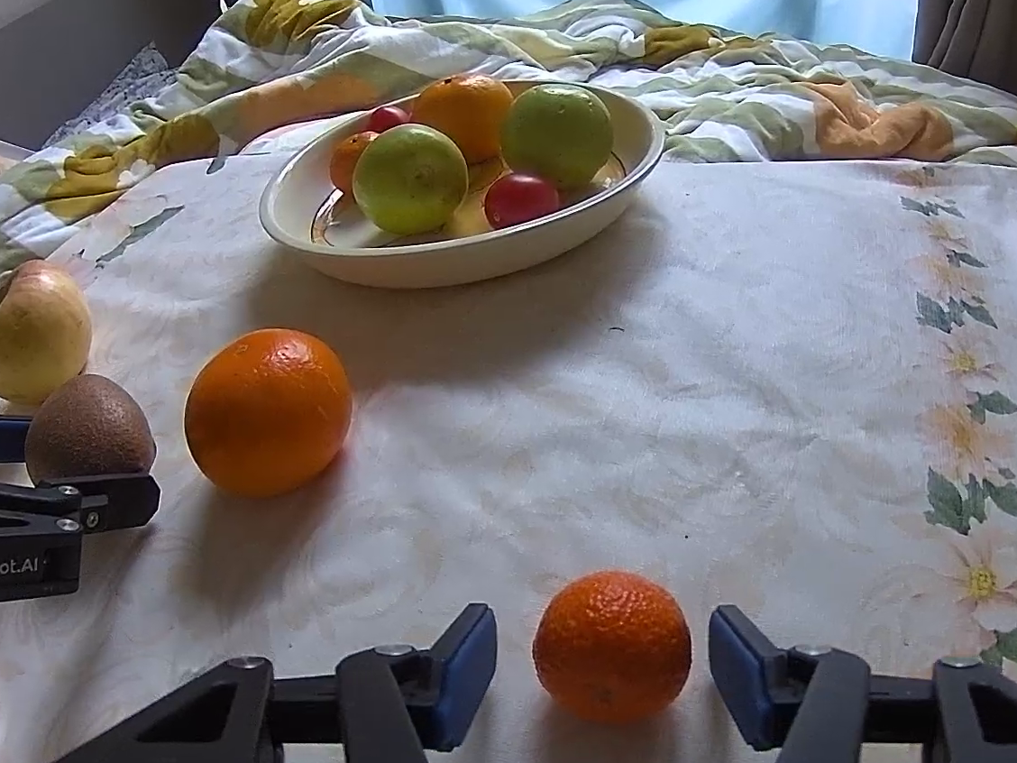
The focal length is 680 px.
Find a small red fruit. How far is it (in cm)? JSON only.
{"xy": [516, 200], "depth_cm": 26.1}
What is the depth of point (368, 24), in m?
0.876
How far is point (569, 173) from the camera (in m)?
0.280
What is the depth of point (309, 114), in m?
0.833
